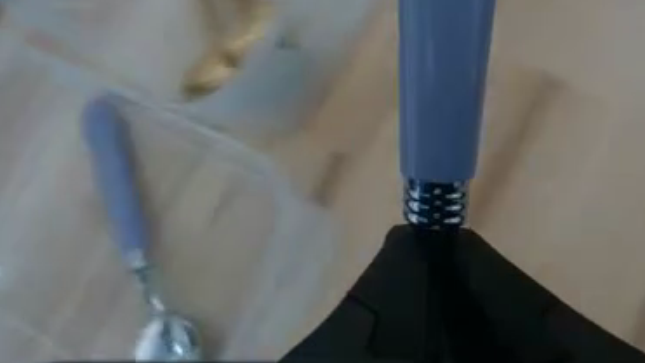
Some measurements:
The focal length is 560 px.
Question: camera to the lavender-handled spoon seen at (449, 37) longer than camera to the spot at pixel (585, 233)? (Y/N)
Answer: N

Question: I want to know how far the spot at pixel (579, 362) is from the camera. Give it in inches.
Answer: About 2.2 in

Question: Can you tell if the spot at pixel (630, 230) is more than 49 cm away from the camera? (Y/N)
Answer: N

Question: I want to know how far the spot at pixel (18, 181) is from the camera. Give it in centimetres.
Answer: About 30.9 cm

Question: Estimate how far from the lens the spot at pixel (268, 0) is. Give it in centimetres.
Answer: About 28.1 cm

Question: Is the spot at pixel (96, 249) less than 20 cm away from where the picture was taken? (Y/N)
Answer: N

